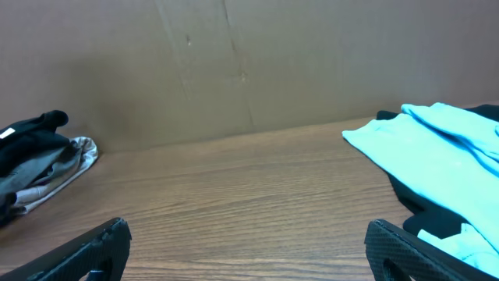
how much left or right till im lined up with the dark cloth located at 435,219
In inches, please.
8.1in right
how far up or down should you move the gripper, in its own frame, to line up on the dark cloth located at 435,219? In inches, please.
4.8in down
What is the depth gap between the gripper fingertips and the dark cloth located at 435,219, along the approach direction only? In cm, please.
14.2cm
